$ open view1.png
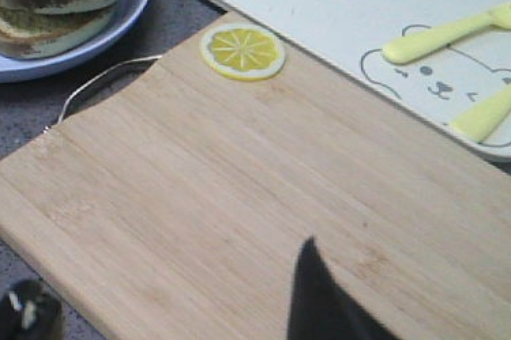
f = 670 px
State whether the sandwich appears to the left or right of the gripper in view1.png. left
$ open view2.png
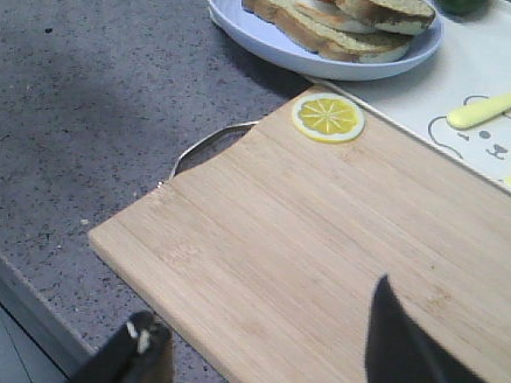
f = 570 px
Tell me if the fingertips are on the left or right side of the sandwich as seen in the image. left
